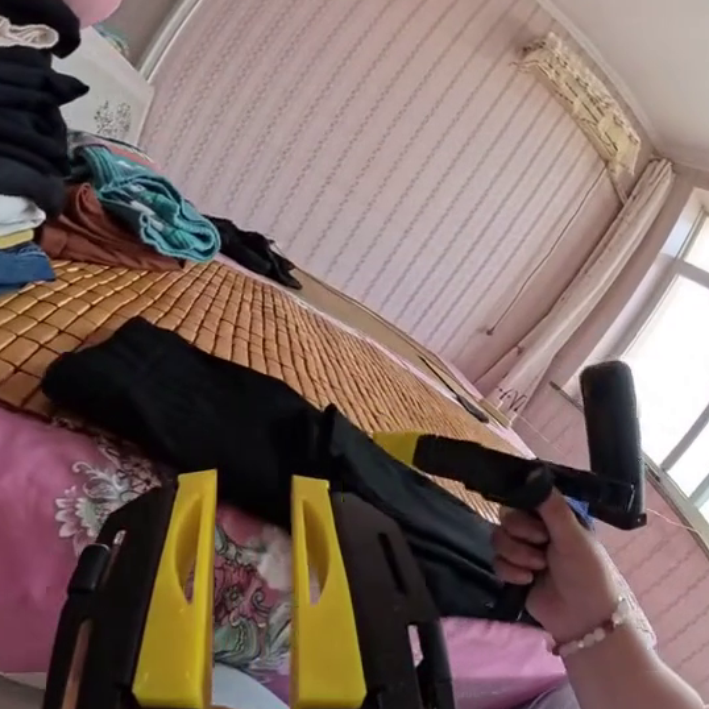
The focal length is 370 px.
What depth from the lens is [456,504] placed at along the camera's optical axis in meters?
0.503

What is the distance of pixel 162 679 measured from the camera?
1.63 inches

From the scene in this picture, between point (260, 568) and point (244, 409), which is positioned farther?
point (244, 409)

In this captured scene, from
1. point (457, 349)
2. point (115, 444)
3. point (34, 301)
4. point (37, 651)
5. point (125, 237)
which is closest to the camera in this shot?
point (37, 651)

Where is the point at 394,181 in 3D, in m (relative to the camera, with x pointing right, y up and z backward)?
(0.297, 1.132, -2.404)

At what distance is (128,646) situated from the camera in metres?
0.045

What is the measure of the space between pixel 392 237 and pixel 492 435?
155.3 centimetres

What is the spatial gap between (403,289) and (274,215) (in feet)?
3.280

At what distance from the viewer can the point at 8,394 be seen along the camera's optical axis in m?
0.205

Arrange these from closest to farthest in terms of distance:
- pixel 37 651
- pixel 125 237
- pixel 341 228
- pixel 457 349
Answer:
pixel 37 651, pixel 125 237, pixel 341 228, pixel 457 349

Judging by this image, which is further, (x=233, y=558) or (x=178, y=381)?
(x=178, y=381)

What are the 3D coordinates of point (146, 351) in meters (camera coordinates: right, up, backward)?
(-0.199, 0.013, -0.331)

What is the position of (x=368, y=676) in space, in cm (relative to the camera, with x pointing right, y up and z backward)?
(0.6, -5.8, -5.2)

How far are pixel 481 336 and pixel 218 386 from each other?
287.7 cm

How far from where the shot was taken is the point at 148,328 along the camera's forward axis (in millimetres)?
361

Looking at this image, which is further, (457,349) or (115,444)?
(457,349)

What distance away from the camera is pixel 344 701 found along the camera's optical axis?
0.046 m

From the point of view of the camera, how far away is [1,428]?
7.09 inches

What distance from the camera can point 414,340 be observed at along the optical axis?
276.9 centimetres

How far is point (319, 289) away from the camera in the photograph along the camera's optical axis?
2.028 m

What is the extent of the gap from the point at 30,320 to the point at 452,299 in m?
2.755

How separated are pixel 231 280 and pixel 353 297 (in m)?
1.695

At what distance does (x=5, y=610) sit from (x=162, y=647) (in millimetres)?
205
